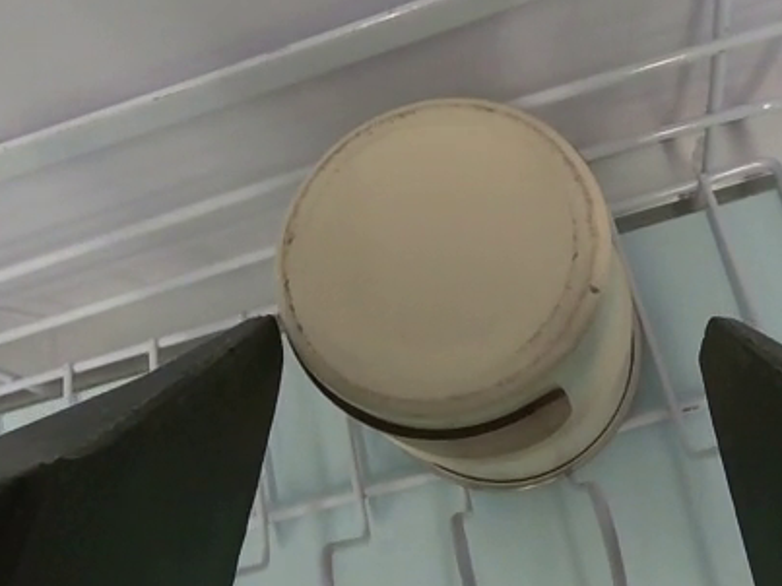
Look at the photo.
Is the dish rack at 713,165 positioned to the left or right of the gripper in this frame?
right
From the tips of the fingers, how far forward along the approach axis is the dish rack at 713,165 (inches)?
3.3
